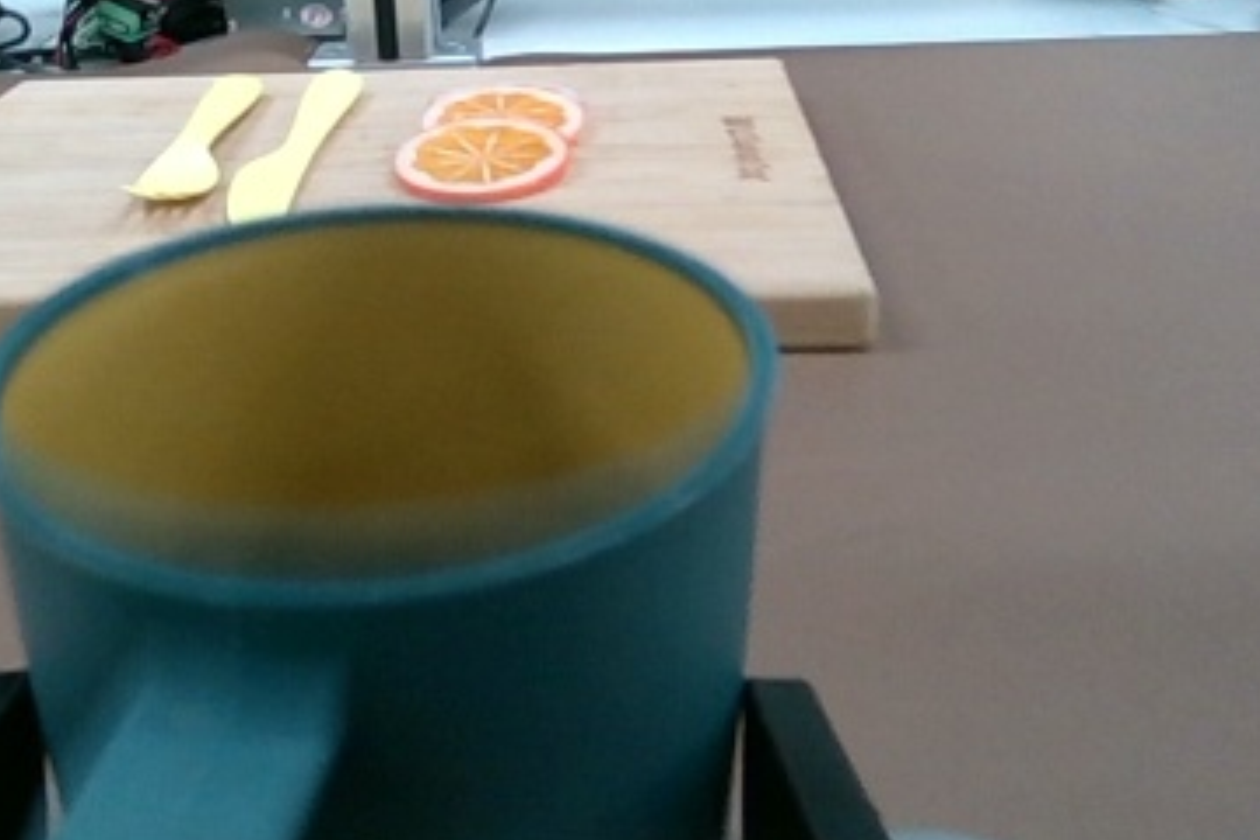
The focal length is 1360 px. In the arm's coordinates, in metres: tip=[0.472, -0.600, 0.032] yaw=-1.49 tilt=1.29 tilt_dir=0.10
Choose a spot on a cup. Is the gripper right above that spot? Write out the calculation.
Cup: pixel (376, 495)
Going straight down, the gripper lands at: (391, 768)
Gap right in the image ≈ -0.001 m
Gap up in the image ≈ 0.022 m
Image right, in the arm's axes = (cos(yaw), sin(yaw)) = (cos(-1.49), sin(-1.49)) = (0.081, -0.997)
Image up, in the arm's axes = (-sin(yaw), cos(yaw)) = (0.997, 0.081)
Move = gap right · image right + gap up · image up = -0.001 · (0.081, -0.997) + 0.022 · (0.997, 0.081) = (0.022, 0.003) m
New position = tip + move = (0.472, -0.600) + (0.022, 0.003) = (0.494, -0.597) m
Length of the move = √(0.022² + 0.003²) = 0.022 m
Lined up (within 0.02 m)? 0.022 ≥ 0.02, so no
